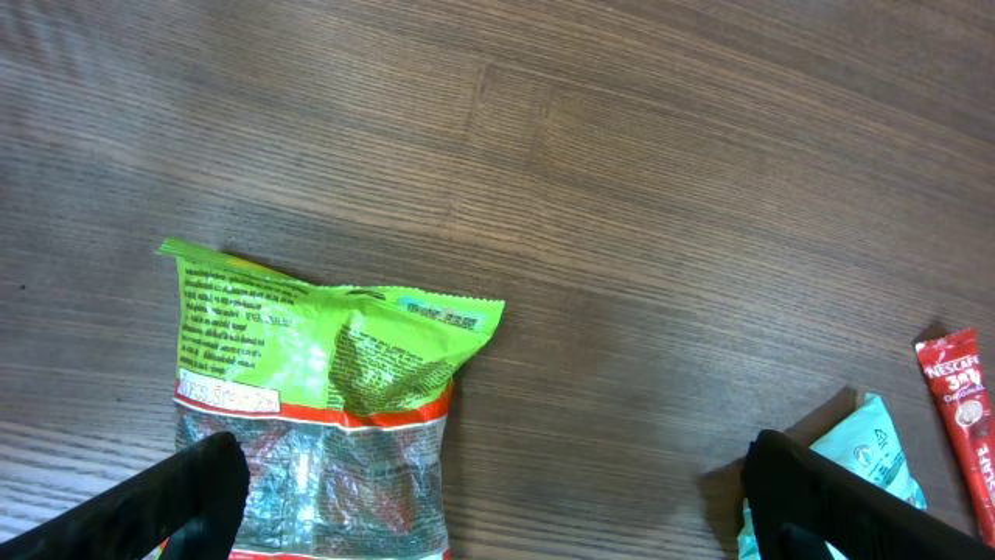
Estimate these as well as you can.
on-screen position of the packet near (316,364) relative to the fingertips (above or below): above
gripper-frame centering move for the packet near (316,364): 0.076 m left / 0.052 m down
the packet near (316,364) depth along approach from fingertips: 0.103 m
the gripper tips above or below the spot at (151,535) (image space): above
